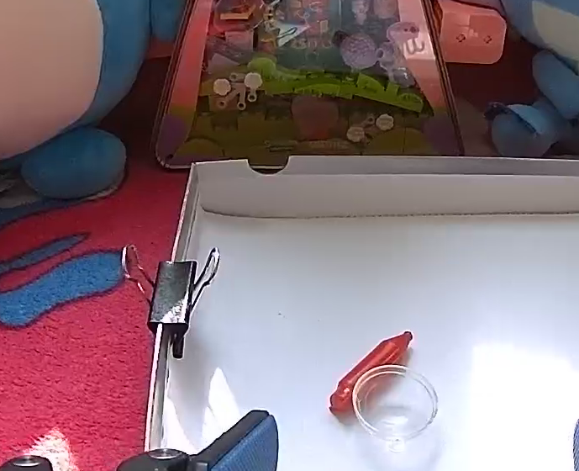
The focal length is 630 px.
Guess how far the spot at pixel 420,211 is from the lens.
32.4 cm.
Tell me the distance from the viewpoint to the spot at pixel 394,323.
26.6 cm.
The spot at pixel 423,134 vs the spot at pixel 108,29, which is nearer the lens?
The spot at pixel 108,29.
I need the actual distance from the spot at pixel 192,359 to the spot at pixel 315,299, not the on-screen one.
6.3 cm.
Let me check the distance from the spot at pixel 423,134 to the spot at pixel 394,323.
13.7 cm.
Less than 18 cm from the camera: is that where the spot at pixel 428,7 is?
No.
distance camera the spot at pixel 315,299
27.8 cm.
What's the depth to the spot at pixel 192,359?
24.7 cm.
